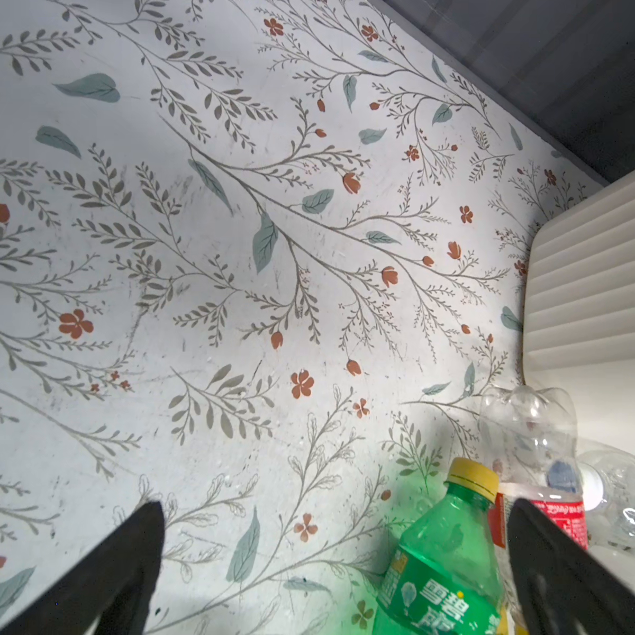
Query: What's the left-right, up-down, front-back correction to get the jaws on the green bottle?
a. right: 57 millimeters, down: 113 millimeters, forward: 43 millimeters
b. left: 57 millimeters, up: 113 millimeters, forward: 43 millimeters
c. right: 57 millimeters, up: 113 millimeters, forward: 43 millimeters
d. left: 57 millimeters, down: 113 millimeters, forward: 43 millimeters
Result: a
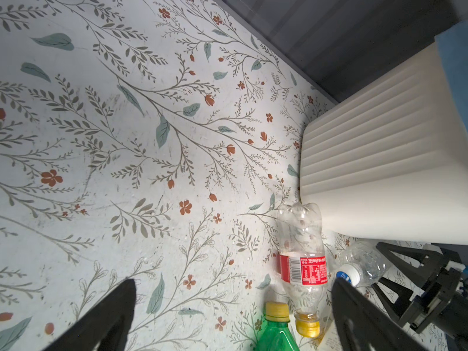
Query: What's the left-right, up-down, front-back correction to get the jaws on the green bottle?
a. left: 55 millimeters, up: 186 millimeters, forward: 69 millimeters
b. right: 55 millimeters, up: 186 millimeters, forward: 69 millimeters
c. left: 55 millimeters, down: 186 millimeters, forward: 69 millimeters
d. right: 55 millimeters, down: 186 millimeters, forward: 69 millimeters
Result: d
